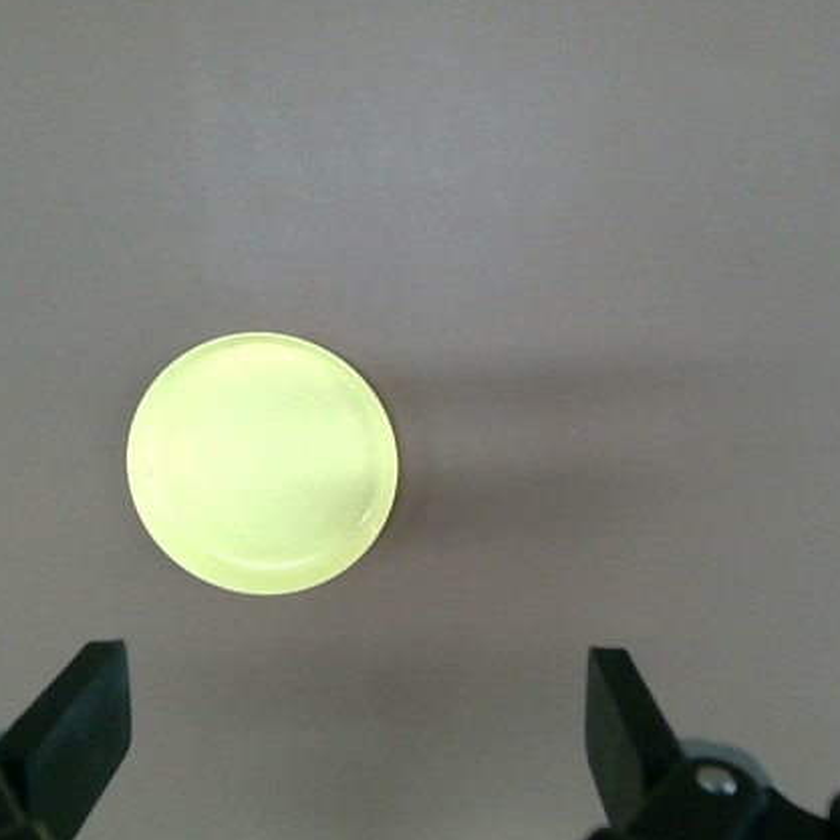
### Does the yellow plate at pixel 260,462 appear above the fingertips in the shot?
yes

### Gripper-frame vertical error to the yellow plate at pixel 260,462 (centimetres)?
4.2 down

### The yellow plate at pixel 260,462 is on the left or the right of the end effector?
left

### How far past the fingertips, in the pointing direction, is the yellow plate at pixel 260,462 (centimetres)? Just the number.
38.1

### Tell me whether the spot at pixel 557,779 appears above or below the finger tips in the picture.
below

